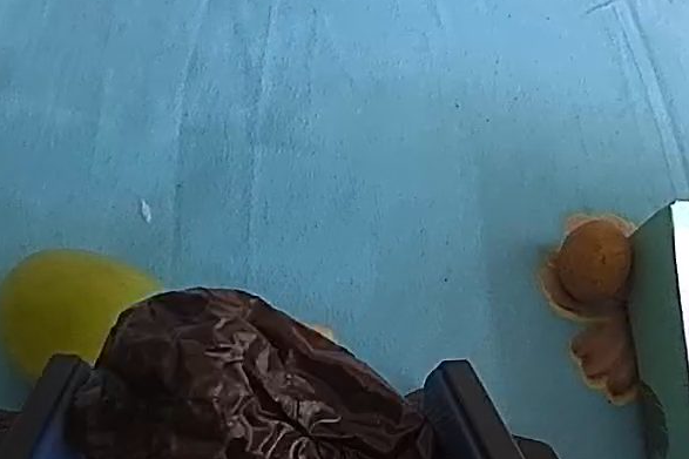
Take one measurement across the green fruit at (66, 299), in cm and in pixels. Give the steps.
Actual size ≈ 3.2 cm
Opposite edges: (10, 360), (107, 257)
Size in the image = √((107 - 10)² + (360 - 257)²) = 141 px
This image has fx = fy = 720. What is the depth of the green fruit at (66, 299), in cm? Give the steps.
Depth = focal length × actual size / size in the image = 720 × 3.2 / 141 = 16.3 cm
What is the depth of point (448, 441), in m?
0.099
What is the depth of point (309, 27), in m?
0.252
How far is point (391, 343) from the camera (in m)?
0.193
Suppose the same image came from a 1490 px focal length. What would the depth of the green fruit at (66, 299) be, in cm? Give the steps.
Depth = focal length × actual size / size in the image = 1490 × 3.2 / 141 = 33.8 cm
